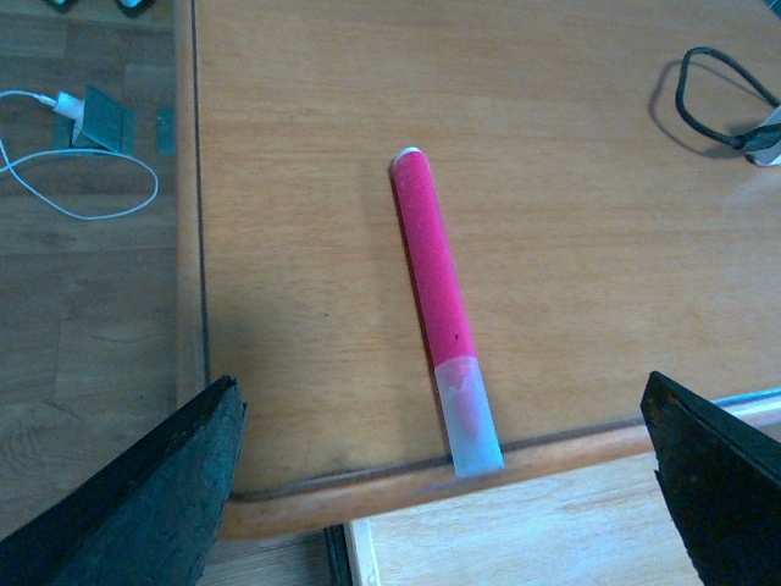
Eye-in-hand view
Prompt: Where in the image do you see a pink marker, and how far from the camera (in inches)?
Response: (432, 281), 6.9 in

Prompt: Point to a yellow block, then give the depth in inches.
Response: Not in the image.

